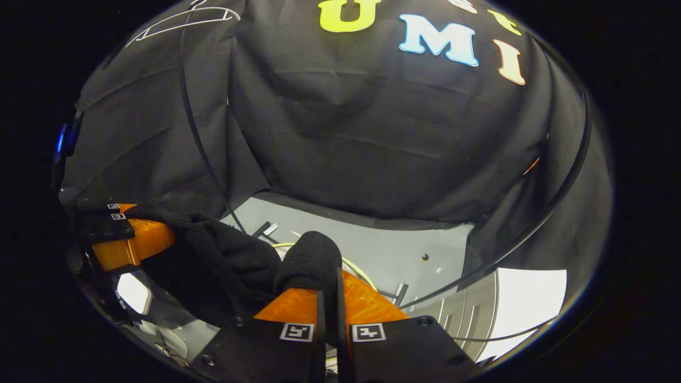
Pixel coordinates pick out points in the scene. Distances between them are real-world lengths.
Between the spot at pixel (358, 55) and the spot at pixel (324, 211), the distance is 102.4 centimetres.
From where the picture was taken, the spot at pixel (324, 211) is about 121.0 centimetres away.
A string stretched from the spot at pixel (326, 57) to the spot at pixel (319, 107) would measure 27.6 centimetres.
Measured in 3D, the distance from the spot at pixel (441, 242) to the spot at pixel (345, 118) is 96.2 centimetres.
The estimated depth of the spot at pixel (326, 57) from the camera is 61.6 centimetres.
